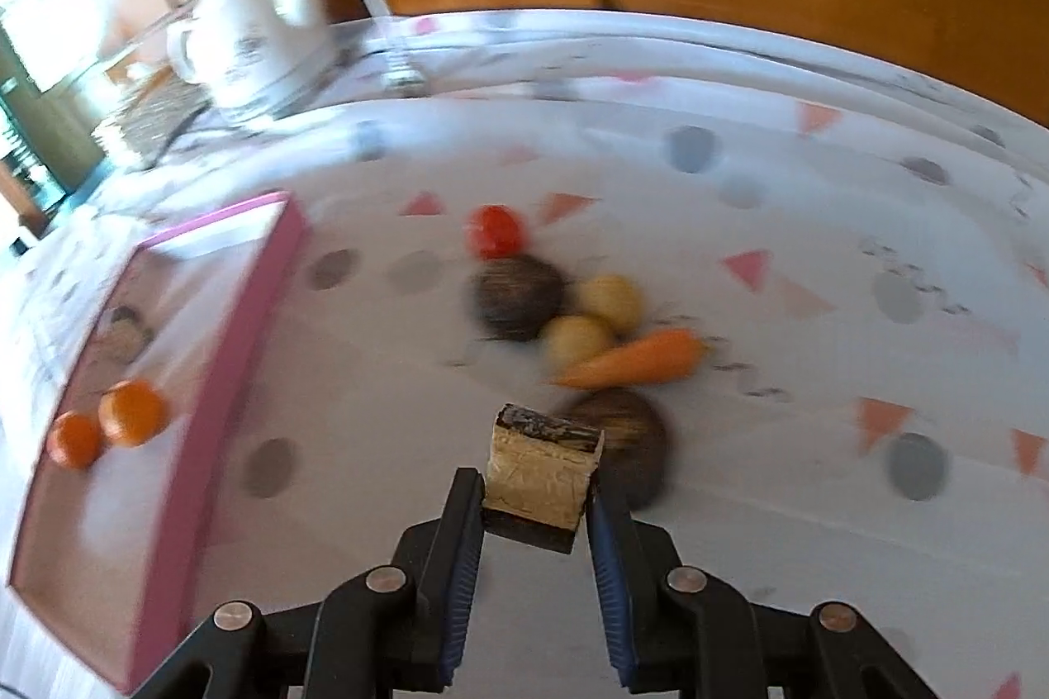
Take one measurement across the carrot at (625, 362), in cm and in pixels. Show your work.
True size ≈ 6.0 cm
Edges: (560, 374), (707, 347)
Size in pixels = √((707 - 560)² + (374 - 347)²) = 149 px
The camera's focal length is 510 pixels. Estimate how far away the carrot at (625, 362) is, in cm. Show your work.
Depth = focal length × true size / size in pixels = 510 × 6.0 / 149 = 20.5 cm
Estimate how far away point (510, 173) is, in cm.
29.3
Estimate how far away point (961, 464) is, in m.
0.149
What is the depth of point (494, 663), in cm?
15.3
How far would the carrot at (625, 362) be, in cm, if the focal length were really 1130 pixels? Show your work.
Depth = focal length × true size / size in pixels = 1130 × 6.0 / 149 = 45.5 cm
